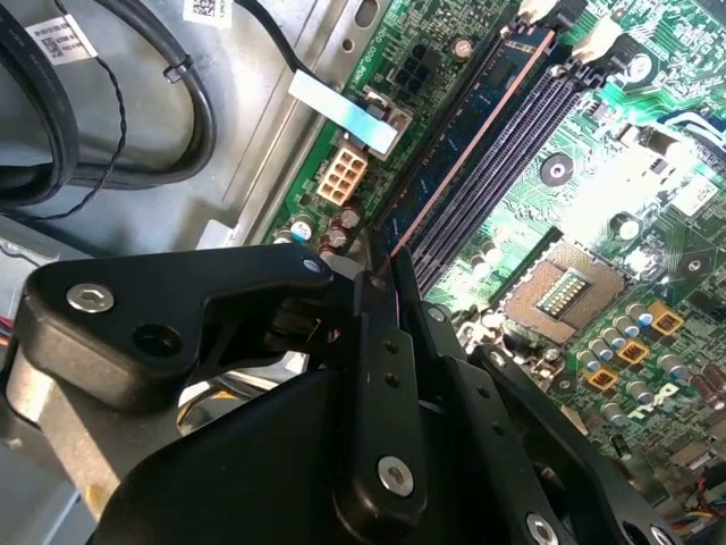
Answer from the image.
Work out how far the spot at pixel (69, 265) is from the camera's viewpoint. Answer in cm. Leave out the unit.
7.2
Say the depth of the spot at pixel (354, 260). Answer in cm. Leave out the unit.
15.1
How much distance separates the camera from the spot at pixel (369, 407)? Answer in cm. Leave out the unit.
7.3
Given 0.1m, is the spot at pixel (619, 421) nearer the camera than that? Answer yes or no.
No.
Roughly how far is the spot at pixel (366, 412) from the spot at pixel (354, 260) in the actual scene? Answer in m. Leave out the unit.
0.084
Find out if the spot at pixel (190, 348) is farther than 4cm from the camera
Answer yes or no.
Yes.
